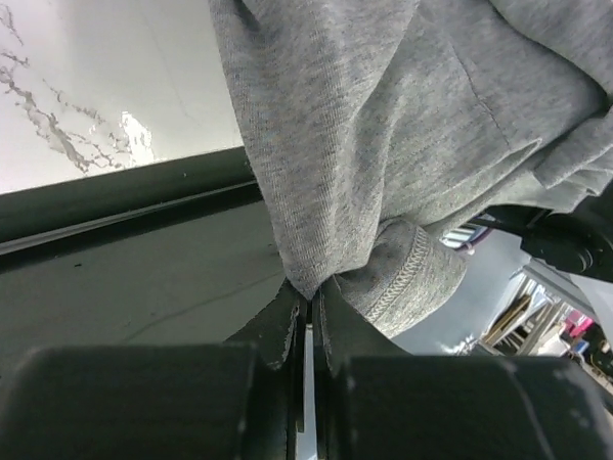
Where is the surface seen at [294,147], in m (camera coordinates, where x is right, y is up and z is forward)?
(-0.003, 0.022, 0.109)

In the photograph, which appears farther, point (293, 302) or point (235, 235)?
point (235, 235)

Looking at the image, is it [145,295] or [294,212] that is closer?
[294,212]

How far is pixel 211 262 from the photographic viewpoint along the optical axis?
246 millimetres

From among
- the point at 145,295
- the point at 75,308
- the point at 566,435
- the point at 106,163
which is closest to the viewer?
the point at 566,435

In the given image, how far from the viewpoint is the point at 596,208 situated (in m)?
0.297

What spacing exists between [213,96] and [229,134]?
0.023 meters

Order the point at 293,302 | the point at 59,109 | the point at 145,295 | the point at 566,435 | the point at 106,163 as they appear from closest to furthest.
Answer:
the point at 566,435, the point at 293,302, the point at 59,109, the point at 106,163, the point at 145,295

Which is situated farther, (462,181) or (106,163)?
(106,163)

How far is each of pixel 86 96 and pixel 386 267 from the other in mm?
134

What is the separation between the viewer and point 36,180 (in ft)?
0.543

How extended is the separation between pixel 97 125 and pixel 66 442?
164mm

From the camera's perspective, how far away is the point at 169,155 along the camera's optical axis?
0.637ft

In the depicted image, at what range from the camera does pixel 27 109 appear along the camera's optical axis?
0.150m

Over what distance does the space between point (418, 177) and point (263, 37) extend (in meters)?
0.074

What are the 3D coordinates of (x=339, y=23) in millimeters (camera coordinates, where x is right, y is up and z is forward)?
(8, 53, 102)

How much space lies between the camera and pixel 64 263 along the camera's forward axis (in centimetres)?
19.1

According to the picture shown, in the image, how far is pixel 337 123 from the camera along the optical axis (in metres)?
0.106

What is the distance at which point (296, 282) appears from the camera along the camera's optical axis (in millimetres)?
117

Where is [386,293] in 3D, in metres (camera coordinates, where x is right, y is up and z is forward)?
(0.028, -0.022, 0.138)

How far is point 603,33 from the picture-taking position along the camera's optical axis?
0.162m

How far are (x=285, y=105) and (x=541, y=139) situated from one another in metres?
0.122

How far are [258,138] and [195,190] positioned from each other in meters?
0.116
